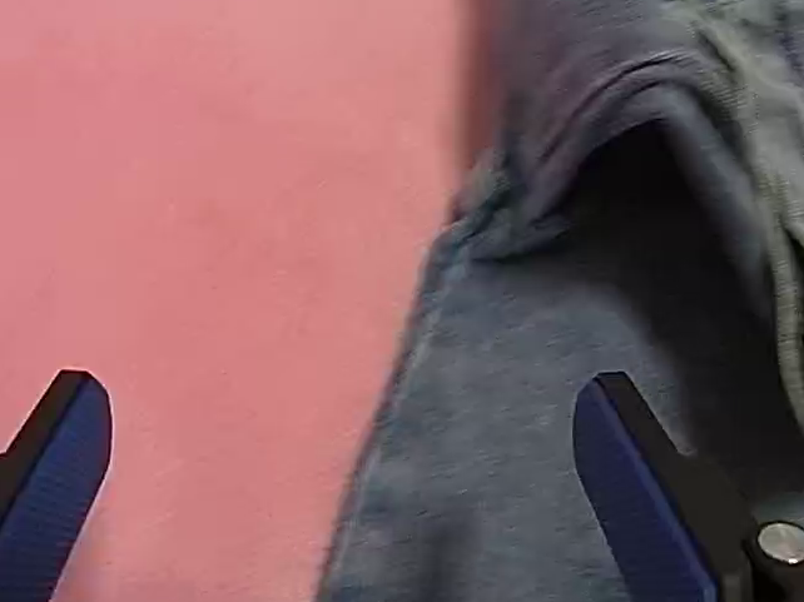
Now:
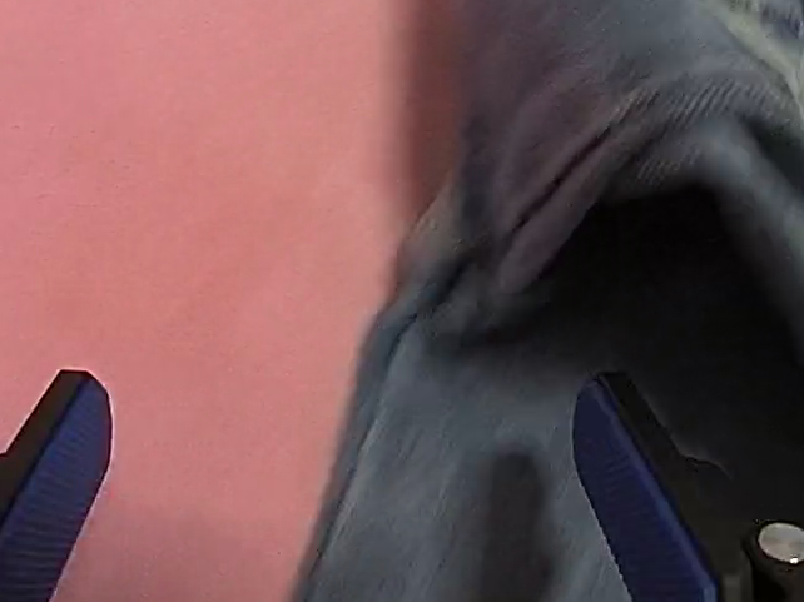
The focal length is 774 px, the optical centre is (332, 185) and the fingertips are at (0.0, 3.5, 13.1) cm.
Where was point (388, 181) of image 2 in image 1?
[447, 142]
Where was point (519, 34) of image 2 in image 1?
[545, 31]
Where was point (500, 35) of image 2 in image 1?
[531, 34]
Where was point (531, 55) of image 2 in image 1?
[552, 45]
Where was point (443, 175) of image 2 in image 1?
[488, 139]
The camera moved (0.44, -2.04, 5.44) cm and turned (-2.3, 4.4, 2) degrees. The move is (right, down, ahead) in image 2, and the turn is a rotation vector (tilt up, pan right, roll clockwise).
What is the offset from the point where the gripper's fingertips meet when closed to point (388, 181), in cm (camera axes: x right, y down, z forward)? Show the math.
Match in image 1: (447, 142)
Lens distortion: small
Corrected for the turn = (447, 142) rotated by (2.3, -4.4, -2) degrees = (385, 108)
Disparity in y = 108 − 181 = -73 px
Pixels from centre = 108 − 185 = -77 px
Depth = (focal length × move down − pixels from centre × move ahead) / disparity = (774 × (-2.04) − (-77) × 5.44) / (-73) = (-1578.96 − (-418.88)) / (-73) = -1160.08 / (-73) = 15.9 cm
Right of the camera = (x − centre x) × depth / focal length = (388 − 332) × 15.9 / 774 = 1.2 cm
Down from the camera = (y − centre y) × depth / focal length = (181 − 185) × 15.9 / 774 = -0.1 cm
Offset = (right, down, depth) − fingertips = (1.2, -0.1, 15.9) − (0.0, 3.5, 13.1) = (1.2, -3.6, 2.8) cm
Between the fingers? no
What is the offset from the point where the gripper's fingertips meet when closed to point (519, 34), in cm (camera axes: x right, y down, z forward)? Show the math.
Match in image 1: (545, 31)
Lens distortion: too large to triangulate
Estimated depth ≈ 14.3 cm
Right of the camera ≈ 3.6 cm
Down from the camera ≈ -2.9 cm
Offset = (right, down, depth) − fingertips = (3.6, -2.9, 14.3) − (0.0, 3.5, 13.1) = (3.6, -6.4, 1.2) cm
Between the fingers? no
